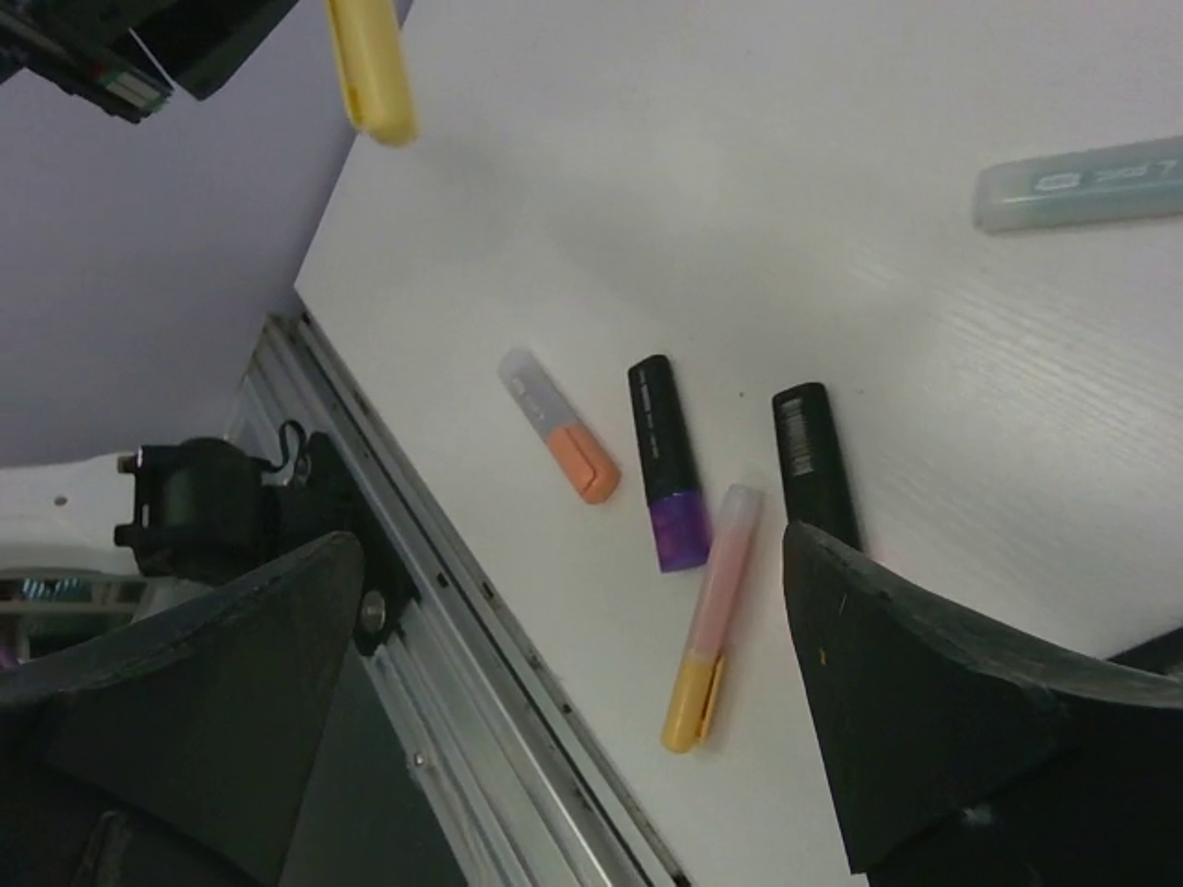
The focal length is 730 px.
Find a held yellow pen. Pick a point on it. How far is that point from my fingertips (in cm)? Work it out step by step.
Where the fingertips would meet: at (569, 543), depth ≈ 14.9 cm
Held yellow pen: at (370, 71), depth ≈ 19.6 cm
Forward = object depth - fingertip depth = 19.6 - 14.9 = 4.7 cm
Right of the fingertips ≈ -5.5 cm
Down from the fingertips ≈ -12.1 cm
Straight-line distance = sqrt(forward^2 + right^2 + down^2) = sqrt(4.7^2 + (-5.5)^2 + (-12.1)^2) = 14.1 cm
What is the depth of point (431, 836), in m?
0.432
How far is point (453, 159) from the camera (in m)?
0.535
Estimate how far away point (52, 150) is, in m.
0.560
